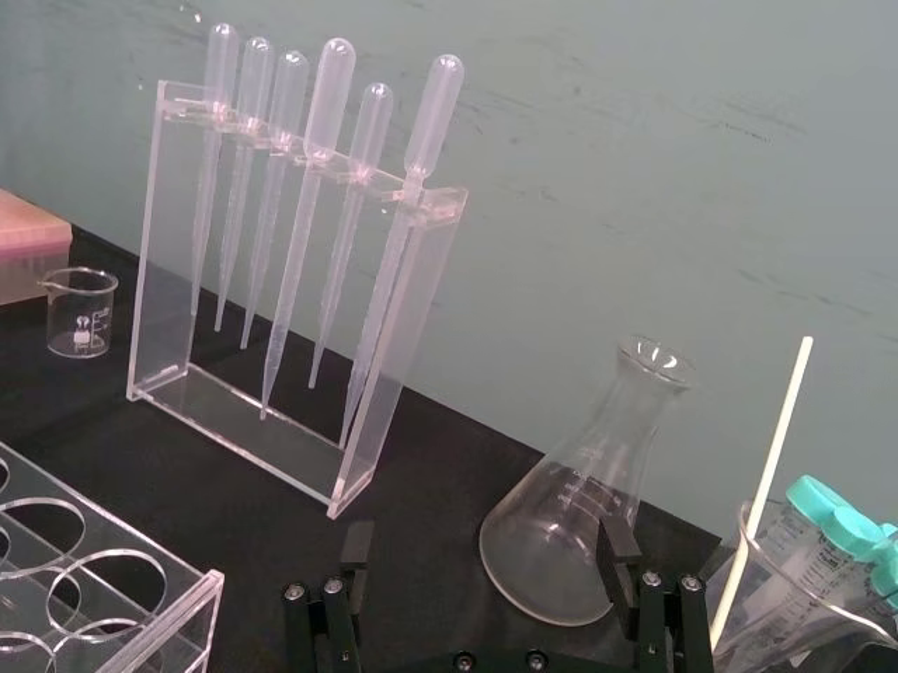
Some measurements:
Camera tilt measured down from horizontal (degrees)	24
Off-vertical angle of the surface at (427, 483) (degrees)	90
